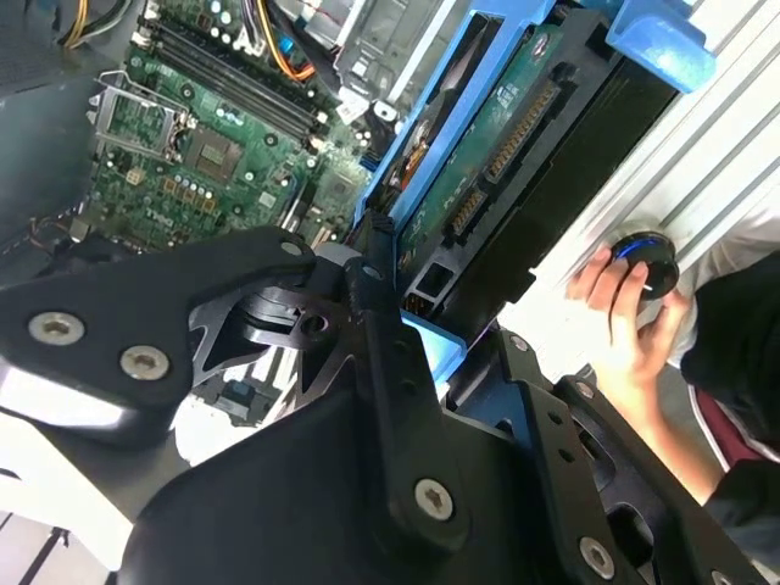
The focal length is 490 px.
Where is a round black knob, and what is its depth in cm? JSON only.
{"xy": [651, 249], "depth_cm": 43.1}
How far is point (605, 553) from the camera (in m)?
0.069
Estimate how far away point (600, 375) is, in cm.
52.2
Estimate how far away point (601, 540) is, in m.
0.071
